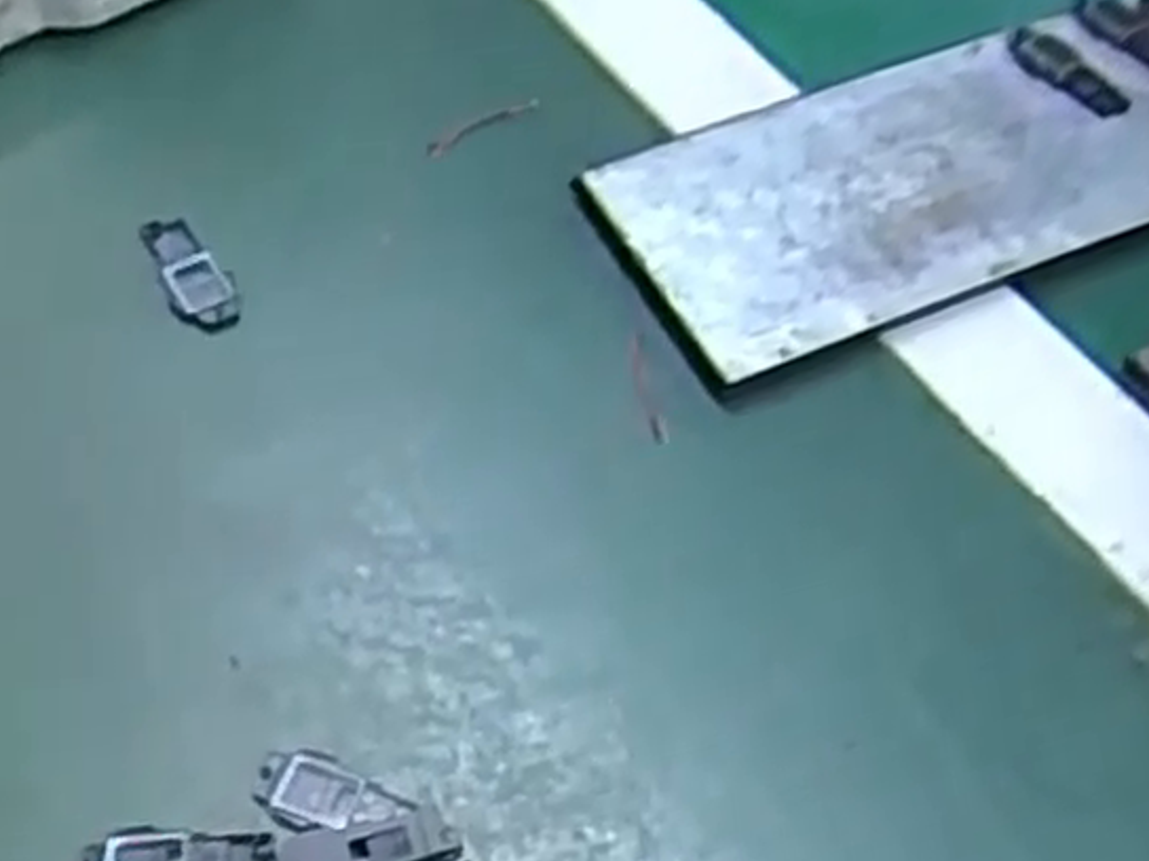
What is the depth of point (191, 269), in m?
0.43
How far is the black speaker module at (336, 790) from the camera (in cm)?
35.0
